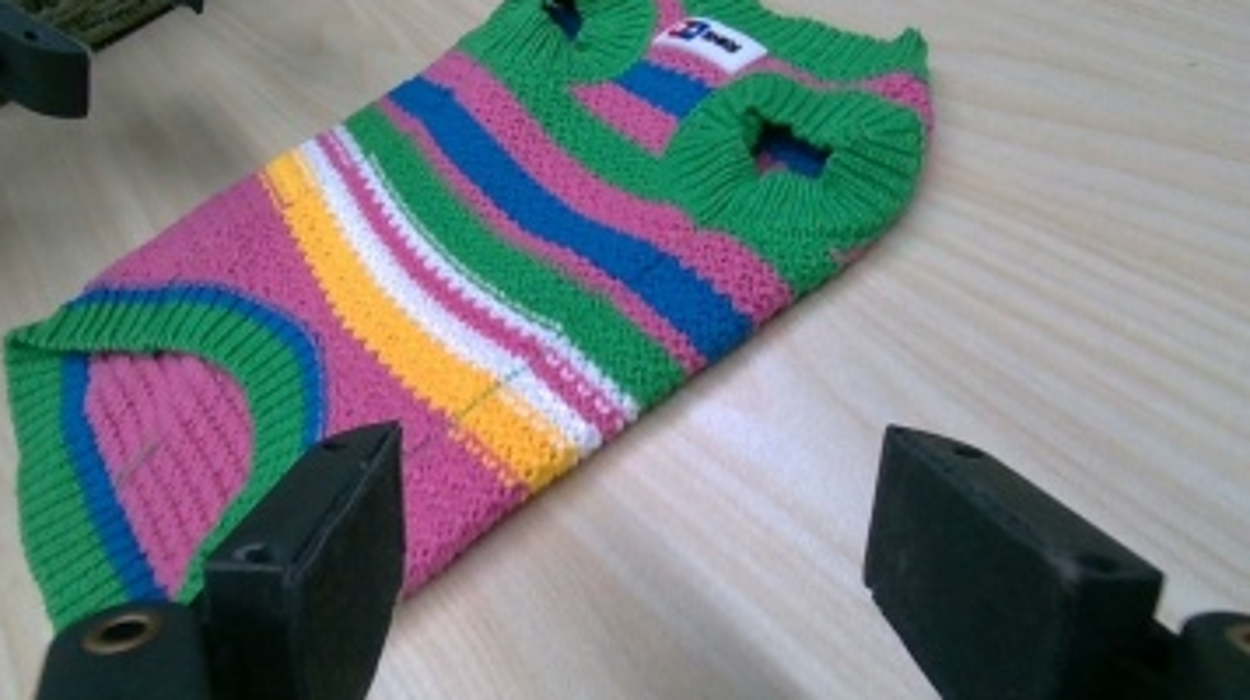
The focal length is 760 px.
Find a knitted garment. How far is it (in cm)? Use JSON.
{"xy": [477, 271], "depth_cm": 20.4}
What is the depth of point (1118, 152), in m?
0.181
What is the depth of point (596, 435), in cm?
16.9
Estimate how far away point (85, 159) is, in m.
0.300
